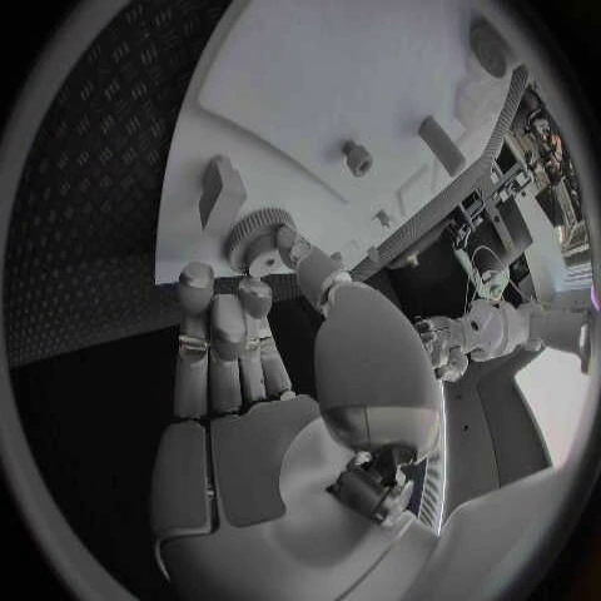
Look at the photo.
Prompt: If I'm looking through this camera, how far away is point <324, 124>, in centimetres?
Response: 6.2 centimetres

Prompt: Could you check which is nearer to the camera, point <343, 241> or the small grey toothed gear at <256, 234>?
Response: the small grey toothed gear at <256, 234>

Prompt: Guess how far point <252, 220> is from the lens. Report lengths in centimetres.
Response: 10.5 centimetres

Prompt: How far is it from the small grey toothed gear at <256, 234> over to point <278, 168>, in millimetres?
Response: 38 millimetres

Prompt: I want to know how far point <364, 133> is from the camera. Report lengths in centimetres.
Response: 7.3 centimetres

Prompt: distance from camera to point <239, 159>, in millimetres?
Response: 70 millimetres

